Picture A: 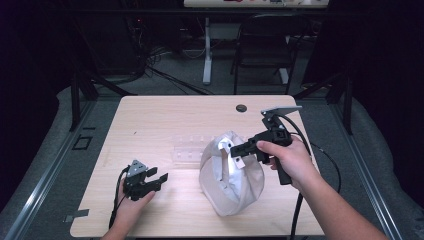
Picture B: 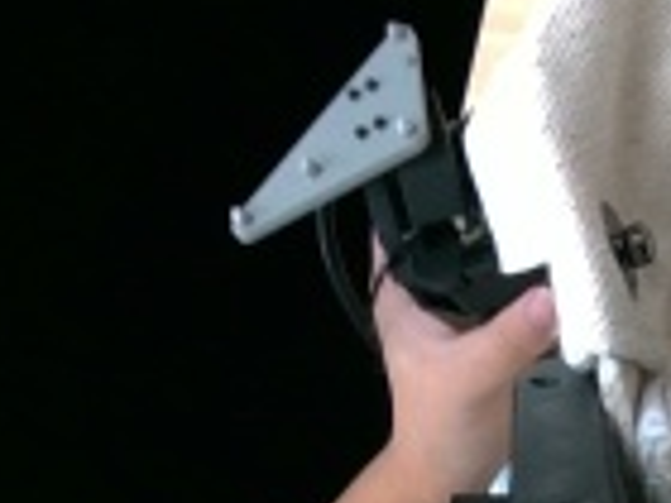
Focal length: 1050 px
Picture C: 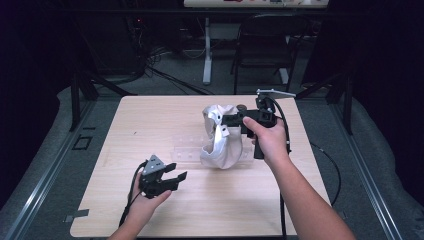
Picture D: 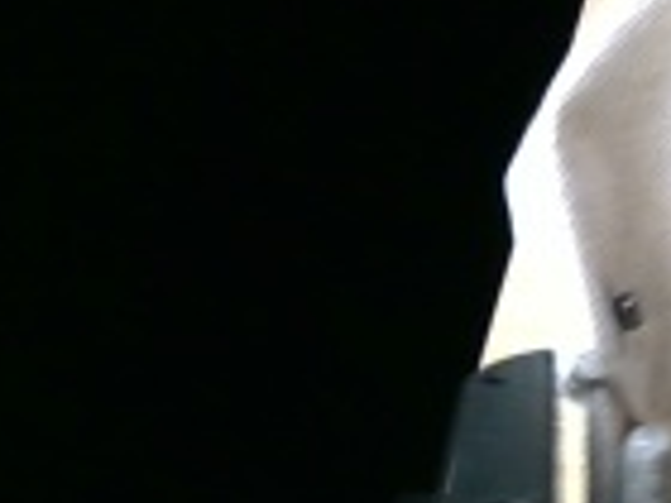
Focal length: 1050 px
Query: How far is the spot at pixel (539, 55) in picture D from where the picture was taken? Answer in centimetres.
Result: 139 cm
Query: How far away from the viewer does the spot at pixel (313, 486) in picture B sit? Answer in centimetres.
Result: 149 cm
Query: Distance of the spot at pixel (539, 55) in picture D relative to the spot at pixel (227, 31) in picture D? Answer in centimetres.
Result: 41 cm
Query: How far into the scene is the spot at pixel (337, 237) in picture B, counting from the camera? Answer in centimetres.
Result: 39 cm
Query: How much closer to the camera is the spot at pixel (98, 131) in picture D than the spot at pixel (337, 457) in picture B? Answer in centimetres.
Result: 31 cm
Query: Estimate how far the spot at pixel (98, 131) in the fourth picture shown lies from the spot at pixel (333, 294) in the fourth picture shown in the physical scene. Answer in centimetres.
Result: 32 cm
